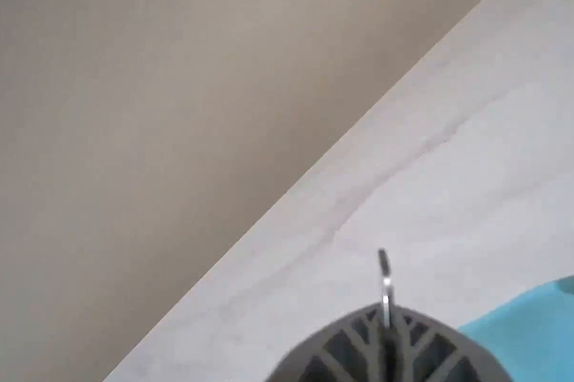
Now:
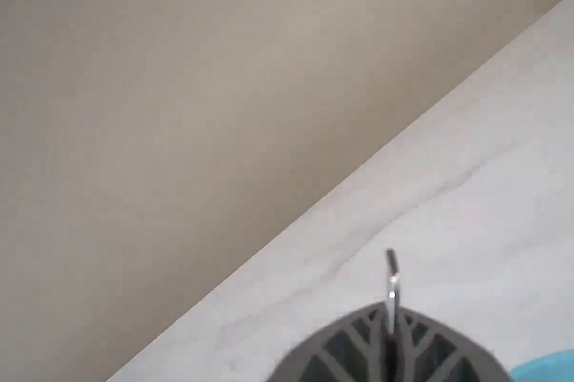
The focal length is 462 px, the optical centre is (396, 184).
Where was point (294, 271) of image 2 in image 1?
[288, 241]
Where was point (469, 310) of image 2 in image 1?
[465, 258]
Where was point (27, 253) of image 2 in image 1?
[19, 252]
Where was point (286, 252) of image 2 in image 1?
[279, 224]
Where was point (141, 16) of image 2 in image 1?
[109, 0]
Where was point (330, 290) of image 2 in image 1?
[327, 255]
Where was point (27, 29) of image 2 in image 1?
out of view
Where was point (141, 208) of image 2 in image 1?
[129, 195]
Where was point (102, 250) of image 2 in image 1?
[95, 240]
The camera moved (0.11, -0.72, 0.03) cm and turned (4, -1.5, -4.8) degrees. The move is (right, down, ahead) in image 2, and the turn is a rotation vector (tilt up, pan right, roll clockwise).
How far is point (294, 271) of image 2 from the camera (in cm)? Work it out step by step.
Match in image 1: (288, 241)
Lens distortion: small
With the camera's turn undone = (288, 241) rotated by (-4, 1.5, 4.8) degrees = (294, 265)
Shift in y = 265 - 271 = -6 px, too small to triangulate
Estimated depth ≈ 53.9 cm
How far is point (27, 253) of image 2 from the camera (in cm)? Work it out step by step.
Match in image 1: (19, 252)
Lens distortion: too large to triangulate
Estimated depth ≈ 75.7 cm
